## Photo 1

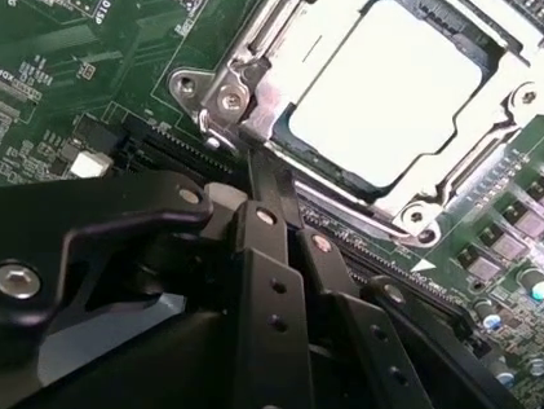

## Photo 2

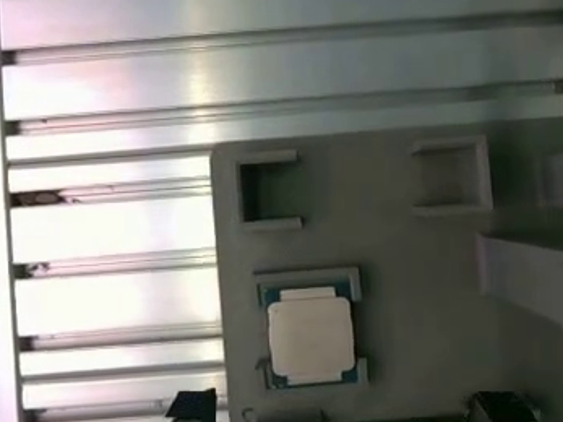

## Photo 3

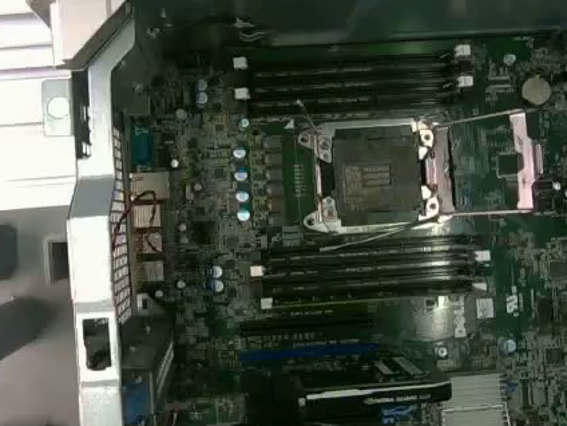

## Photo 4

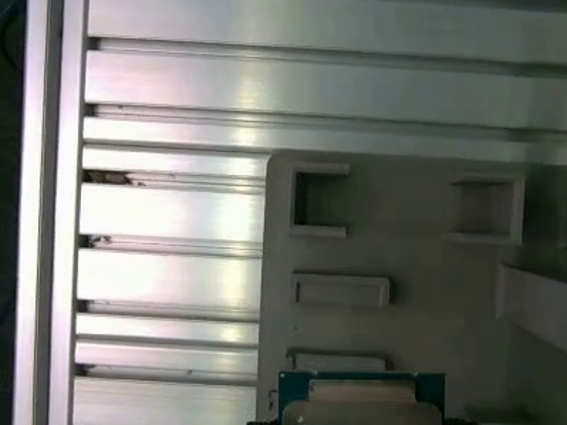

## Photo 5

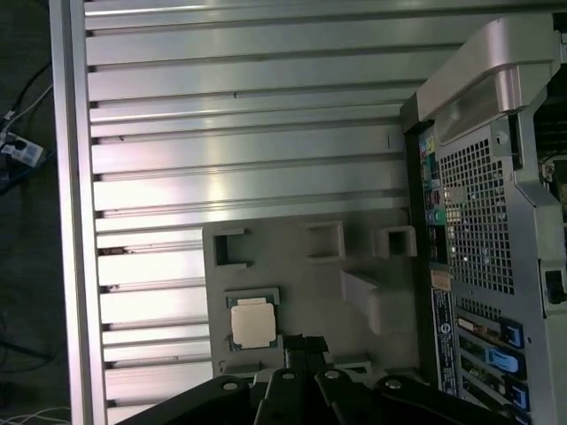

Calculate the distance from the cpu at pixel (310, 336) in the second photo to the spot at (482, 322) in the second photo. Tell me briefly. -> Looks like 0.094 m.
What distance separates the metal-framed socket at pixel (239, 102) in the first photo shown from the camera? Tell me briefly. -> 0.145 m, roughly.
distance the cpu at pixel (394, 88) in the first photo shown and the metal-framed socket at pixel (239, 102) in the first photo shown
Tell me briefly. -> About 0.043 m.
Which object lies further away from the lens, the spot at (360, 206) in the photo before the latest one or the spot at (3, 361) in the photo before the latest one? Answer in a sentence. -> The farther one is the spot at (3, 361) in the photo before the latest one.
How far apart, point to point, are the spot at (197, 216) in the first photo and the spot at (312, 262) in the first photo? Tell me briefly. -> Best guess: 0.028 m.
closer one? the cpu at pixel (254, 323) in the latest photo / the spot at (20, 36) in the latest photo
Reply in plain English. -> The cpu at pixel (254, 323) in the latest photo, I think.
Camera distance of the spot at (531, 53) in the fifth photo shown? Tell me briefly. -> About 0.213 m.
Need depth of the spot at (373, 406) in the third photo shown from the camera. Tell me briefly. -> About 0.296 m.
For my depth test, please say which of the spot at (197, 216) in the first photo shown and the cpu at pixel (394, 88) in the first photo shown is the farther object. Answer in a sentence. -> The farther one is the cpu at pixel (394, 88) in the first photo shown.
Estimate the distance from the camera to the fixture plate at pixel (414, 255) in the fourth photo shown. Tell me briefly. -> Maybe 0.329 m.
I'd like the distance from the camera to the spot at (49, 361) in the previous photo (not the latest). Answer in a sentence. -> I'd estimate 0.355 m.
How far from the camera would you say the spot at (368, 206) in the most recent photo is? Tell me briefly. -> 0.376 m, roughly.
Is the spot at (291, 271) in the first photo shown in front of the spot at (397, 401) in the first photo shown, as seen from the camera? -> No
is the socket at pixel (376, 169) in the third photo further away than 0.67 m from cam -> No
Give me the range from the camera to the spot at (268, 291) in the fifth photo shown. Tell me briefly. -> Roughly 0.352 m.
